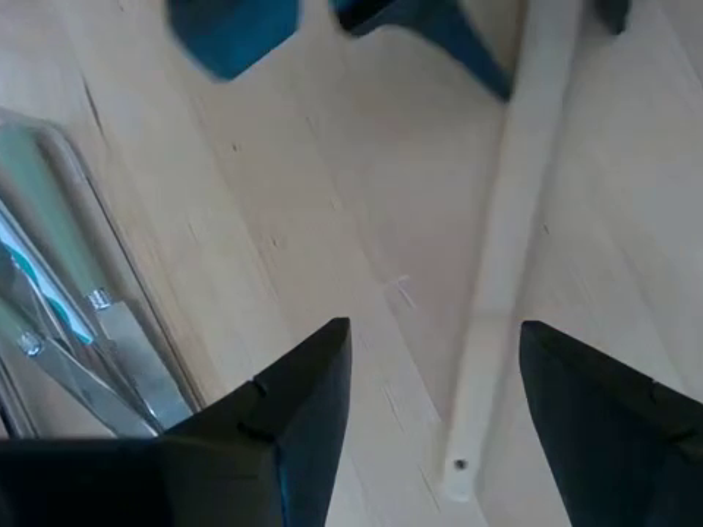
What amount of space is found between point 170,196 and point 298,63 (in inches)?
3.48

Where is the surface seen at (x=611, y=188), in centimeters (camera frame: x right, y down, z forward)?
(9.7, -2.8, 16.9)

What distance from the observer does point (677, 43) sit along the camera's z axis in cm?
15.7

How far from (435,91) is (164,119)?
130mm

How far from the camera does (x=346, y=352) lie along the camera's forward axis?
0.09 metres

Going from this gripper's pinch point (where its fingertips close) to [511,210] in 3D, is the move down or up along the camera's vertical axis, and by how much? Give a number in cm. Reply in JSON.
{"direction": "up", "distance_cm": 3.9}

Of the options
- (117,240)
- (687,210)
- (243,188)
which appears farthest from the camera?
(117,240)

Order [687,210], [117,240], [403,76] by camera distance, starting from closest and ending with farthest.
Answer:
1. [687,210]
2. [403,76]
3. [117,240]

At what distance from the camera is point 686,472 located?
52 millimetres

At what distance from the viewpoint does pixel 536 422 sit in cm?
9.4

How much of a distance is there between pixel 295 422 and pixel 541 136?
154 mm

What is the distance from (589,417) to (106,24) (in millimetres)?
268

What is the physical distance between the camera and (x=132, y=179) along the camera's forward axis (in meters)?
0.24

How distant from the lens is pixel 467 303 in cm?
19.3

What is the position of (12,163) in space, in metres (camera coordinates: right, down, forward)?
(-0.174, -0.052, 0.261)

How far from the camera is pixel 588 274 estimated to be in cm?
17.5

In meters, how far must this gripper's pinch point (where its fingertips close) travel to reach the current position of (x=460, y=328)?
0.09

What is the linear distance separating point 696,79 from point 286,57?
6.32 inches

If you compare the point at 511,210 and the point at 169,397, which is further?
the point at 169,397

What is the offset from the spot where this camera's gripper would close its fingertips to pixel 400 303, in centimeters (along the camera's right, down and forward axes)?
(0.0, -0.1, 9.5)

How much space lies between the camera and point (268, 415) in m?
0.07

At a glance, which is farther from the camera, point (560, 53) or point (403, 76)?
point (403, 76)

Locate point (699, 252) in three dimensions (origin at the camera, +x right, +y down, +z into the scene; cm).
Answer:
(12.7, -0.4, 16.1)

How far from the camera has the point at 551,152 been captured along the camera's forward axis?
0.576 feet

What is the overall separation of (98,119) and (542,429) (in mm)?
248

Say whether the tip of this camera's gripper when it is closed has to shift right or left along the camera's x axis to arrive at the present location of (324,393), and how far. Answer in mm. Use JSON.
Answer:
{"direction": "left", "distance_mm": 25}

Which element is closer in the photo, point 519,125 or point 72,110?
point 519,125
